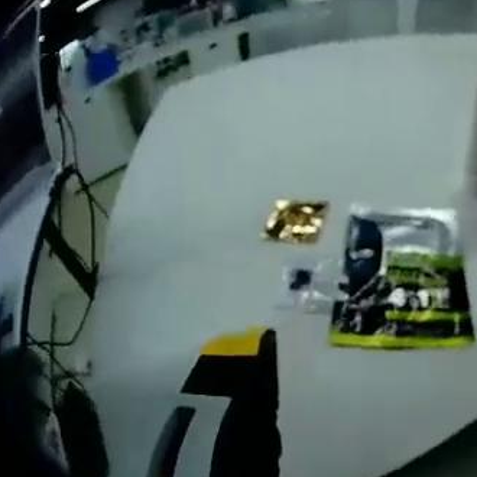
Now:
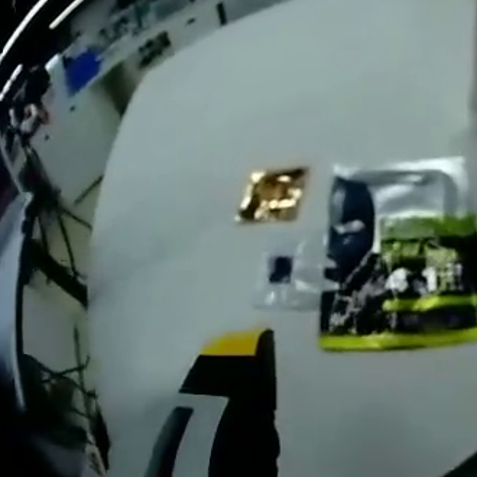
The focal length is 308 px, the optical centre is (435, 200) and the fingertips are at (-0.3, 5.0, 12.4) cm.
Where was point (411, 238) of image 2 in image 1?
[410, 267]
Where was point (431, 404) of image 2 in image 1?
[417, 392]
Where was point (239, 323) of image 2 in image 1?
[258, 319]
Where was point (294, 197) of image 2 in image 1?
[315, 225]
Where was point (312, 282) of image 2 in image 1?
[328, 293]
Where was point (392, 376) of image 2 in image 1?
[387, 370]
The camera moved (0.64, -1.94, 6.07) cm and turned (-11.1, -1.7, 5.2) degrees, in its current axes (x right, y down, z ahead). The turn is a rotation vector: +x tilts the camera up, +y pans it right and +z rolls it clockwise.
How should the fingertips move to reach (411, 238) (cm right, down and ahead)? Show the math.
In image 1: (410, 267)
Lens distortion: small
With the camera's turn undone = (410, 267) rotated by (11.1, 1.7, -5.2) degrees = (423, 208)
Disparity in y = 208 - 238 = -30 px
Pixels from centre = 208 - 200 = 8 px
Depth = (focal length * move down - pixels from centre * move ahead) / disparity = (308 * (-1.94) - 8 * 6.07) / (-30) = (-597.52 - 48.56) / (-30) = -646.08 / (-30) = 21.5 cm
Right of the camera = (x - centre x) * depth / focal length = (411 - 435) * 21.5 / 308 = -1.7 cm
Down from the camera = (y - centre y) * depth / focal length = (238 - 200) * 21.5 / 308 = 2.7 cm
Offset = (right, down, depth) - fingertips = (-1.7, 2.7, 21.5) - (-0.3, 5.0, 12.4) = (-1.4, -2.3, 9.1) cm
Between the fingers? no
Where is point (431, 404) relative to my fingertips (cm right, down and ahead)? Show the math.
In image 1: (417, 392)
Lens distortion: significant, but it mostly cancels in the depth
With the camera's turn undone = (417, 392) rotated by (11.1, 1.7, -5.2) degrees = (441, 318)
Disparity in y = 318 - 404 = -86 px
Pixels from centre = 318 - 200 = 118 px
Depth = (focal length * move down - pixels from centre * move ahead) / disparity = (308 * (-1.94) - 118 * 6.07) / (-86) = (-597.52 - 716.26) / (-86) = -1313.78 / (-86) = 15.3 cm
Right of the camera: about -0.3 cm
Down from the camera: about 12.0 cm
Offset = (right, down, depth) - fingertips = (-0.3, 12.0, 15.3) - (-0.3, 5.0, 12.4) = (0.0, 7.0, 2.9) cm
Between the fingers? no
